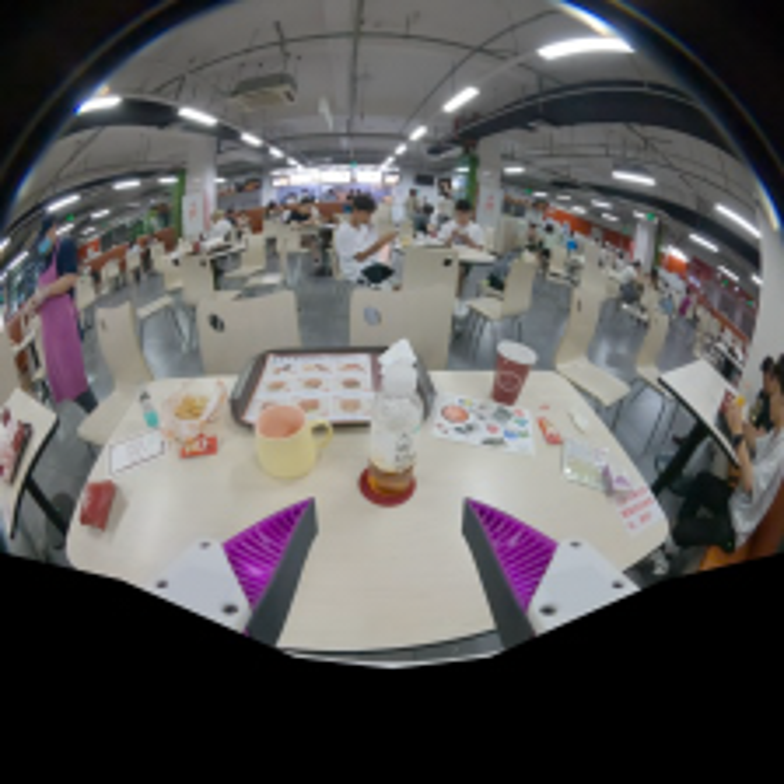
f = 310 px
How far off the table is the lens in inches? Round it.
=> 16
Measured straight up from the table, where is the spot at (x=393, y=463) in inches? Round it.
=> 3
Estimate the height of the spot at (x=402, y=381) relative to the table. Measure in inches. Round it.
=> 8
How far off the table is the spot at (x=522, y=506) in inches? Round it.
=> 0
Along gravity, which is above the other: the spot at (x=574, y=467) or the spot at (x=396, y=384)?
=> spot at (x=396, y=384)
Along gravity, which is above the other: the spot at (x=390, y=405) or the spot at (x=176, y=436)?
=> spot at (x=390, y=405)
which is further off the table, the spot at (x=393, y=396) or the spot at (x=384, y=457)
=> spot at (x=393, y=396)
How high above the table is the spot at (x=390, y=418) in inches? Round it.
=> 6
